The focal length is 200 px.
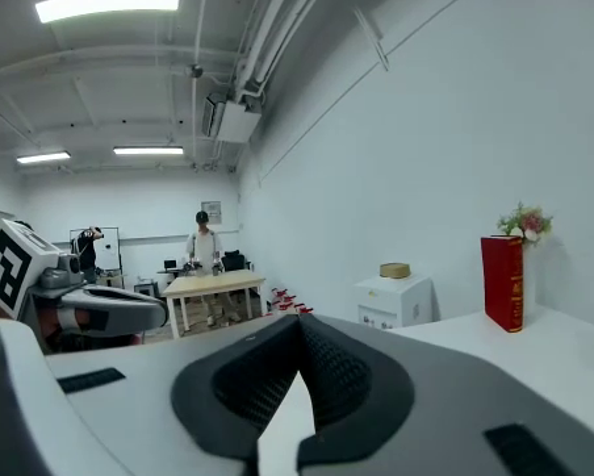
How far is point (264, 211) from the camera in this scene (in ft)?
10.57

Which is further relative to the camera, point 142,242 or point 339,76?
point 142,242

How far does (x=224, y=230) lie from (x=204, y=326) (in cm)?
266.0

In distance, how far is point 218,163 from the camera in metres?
4.67

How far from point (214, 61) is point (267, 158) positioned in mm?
1601

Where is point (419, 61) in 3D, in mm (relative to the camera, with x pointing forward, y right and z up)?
(710, 668, 929)

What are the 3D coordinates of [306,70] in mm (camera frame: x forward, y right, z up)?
(1686, 100, 1783)

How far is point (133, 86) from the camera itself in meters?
1.93

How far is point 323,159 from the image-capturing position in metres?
1.65

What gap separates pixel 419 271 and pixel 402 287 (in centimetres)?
24.7

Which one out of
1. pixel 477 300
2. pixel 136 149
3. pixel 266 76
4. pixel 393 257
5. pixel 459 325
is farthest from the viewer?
pixel 136 149

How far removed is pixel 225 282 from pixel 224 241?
9.989ft

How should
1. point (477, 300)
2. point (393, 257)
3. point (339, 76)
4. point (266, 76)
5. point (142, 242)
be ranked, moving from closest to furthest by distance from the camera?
point (477, 300)
point (393, 257)
point (339, 76)
point (266, 76)
point (142, 242)

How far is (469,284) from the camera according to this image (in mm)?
742

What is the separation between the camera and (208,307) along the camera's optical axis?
2904 mm

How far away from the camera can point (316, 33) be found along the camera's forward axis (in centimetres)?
142.3

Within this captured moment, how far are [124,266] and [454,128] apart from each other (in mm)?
5649

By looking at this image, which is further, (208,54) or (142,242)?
(142,242)

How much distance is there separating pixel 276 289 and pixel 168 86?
3.27 metres

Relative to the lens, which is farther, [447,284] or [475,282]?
[447,284]

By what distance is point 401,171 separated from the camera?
1.00m

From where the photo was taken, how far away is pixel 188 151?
3966mm

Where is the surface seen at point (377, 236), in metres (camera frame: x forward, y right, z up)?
(1.231, 0.521, 0.006)
